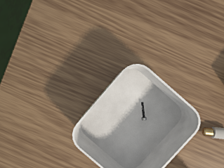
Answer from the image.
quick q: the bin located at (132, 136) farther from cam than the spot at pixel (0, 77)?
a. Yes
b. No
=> b
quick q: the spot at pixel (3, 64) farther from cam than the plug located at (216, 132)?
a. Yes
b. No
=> a
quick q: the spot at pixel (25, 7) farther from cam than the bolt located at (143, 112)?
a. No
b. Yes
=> b
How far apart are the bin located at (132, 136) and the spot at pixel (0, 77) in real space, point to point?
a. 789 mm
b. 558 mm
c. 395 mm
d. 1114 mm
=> c
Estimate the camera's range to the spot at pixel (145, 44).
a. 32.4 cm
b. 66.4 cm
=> a
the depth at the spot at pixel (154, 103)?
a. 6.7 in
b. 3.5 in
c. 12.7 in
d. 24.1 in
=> c
